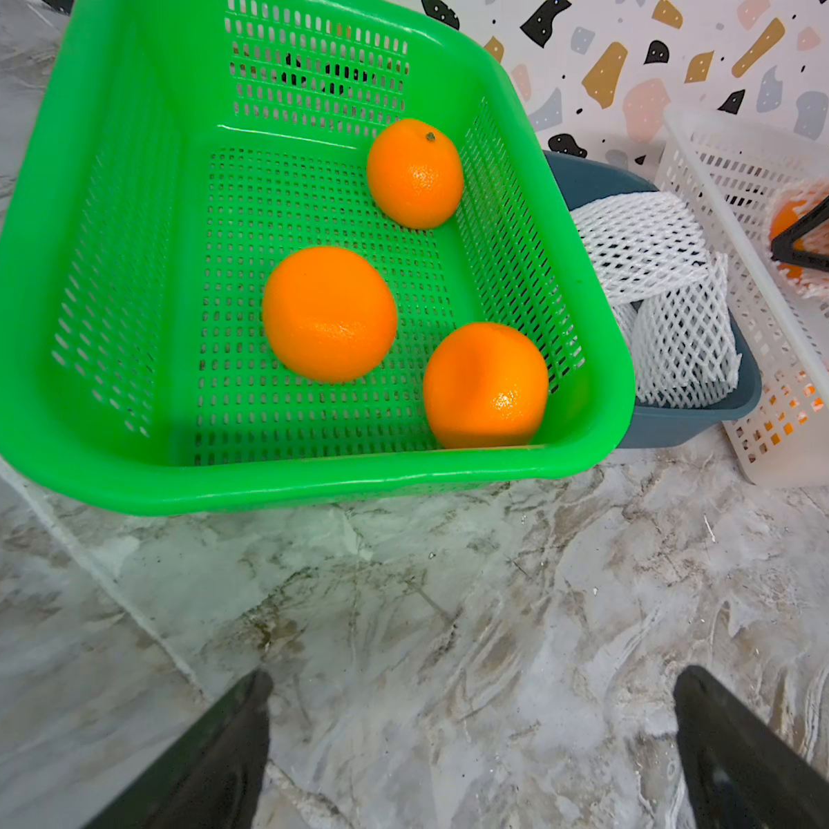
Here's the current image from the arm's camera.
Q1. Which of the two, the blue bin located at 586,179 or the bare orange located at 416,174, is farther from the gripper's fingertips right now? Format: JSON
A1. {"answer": "blue bin"}

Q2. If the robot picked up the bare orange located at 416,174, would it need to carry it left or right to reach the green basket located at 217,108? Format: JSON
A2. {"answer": "left"}

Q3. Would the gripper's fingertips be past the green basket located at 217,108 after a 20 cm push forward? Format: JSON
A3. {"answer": false}

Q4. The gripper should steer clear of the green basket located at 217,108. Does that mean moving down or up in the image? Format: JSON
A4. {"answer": "down"}

